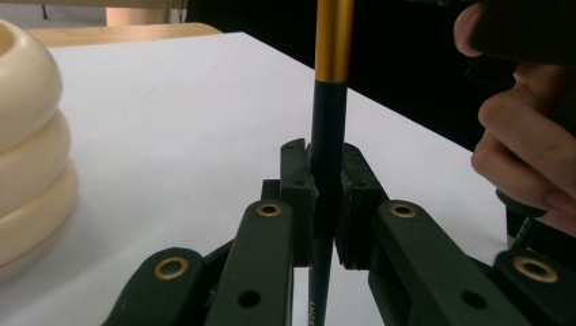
Which of these is closer to the viewer: pixel (x=489, y=219) or the upright pen at pixel (x=326, y=136)?
1) pixel (x=489, y=219)
2) the upright pen at pixel (x=326, y=136)
-> 2)
what is distance of pixel (x=298, y=219) to the camera
1) 7.3 inches
2) 3.2 inches
3) 4.8 inches
-> 2)
Straight-line distance, the upright pen at pixel (x=326, y=136) to pixel (x=186, y=268)?
1) 1.1 inches
2) 0.3 inches
3) 1.9 inches
4) 0.6 inches
-> 3)
How far into the scene is pixel (x=568, y=166), counting from the camera?
1) 1.3 inches
2) 5.3 inches
3) 0.7 inches
4) 2.7 inches
-> 2)
Now find how far pixel (x=216, y=52) is from pixel (x=444, y=247).
1) 10.0 inches
2) 3.2 inches
3) 17.6 inches
4) 5.6 inches
-> 3)
Pixel (x=489, y=219) to pixel (x=256, y=167), how far?
1) 10.1 inches
2) 21.5 inches
-> 1)
